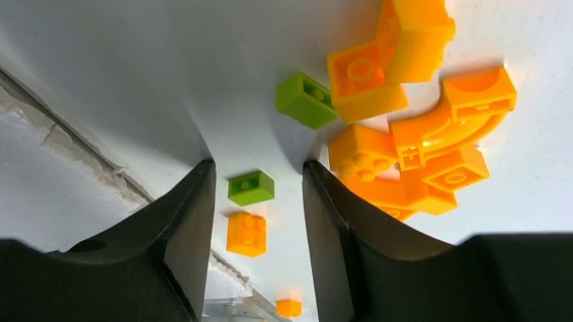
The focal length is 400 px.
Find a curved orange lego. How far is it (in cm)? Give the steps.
Pixel: (477, 99)
Edge pixels: (394, 141), (512, 86)
Apparent size = sqrt((512 - 394)**2 + (141 - 86)**2) = 130 px
Real size ~ 3.6 cm
Depth = focal length * real size / apparent size = 400 * 3.6 / 130 = 11.1 cm
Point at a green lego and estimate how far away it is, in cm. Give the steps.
Pixel: (302, 97)
Edge pixels: (280, 85), (334, 119)
Apparent size = sqrt((334 - 280)**2 + (119 - 85)**2) = 64 px
Real size ~ 1.8 cm
Depth = focal length * real size / apparent size = 400 * 1.8 / 64 = 11.2 cm
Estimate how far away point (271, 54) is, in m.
0.101
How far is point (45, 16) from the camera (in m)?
0.092
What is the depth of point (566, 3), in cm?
8.7
